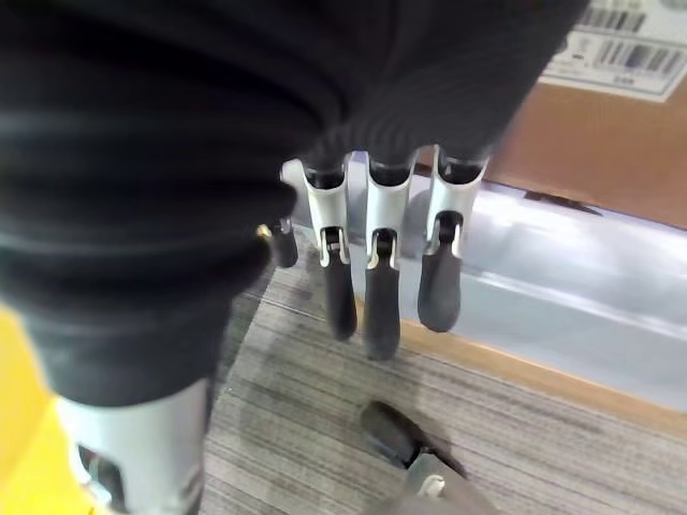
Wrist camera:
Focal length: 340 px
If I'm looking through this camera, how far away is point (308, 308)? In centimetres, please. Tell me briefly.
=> Point (308, 308) appears at a camera distance of 67.0 centimetres.
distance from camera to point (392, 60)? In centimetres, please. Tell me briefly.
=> The estimated depth of point (392, 60) from the camera is 6.7 centimetres.
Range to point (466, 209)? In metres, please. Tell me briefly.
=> The distance between the lens and point (466, 209) is 0.140 metres.
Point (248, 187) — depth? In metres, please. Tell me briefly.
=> Looking through the camera, point (248, 187) is about 0.062 metres away.
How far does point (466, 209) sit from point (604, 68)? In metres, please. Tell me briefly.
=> The 3D distance between point (604, 68) and point (466, 209) comes to 0.076 metres.
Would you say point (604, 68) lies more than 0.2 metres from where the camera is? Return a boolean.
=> false
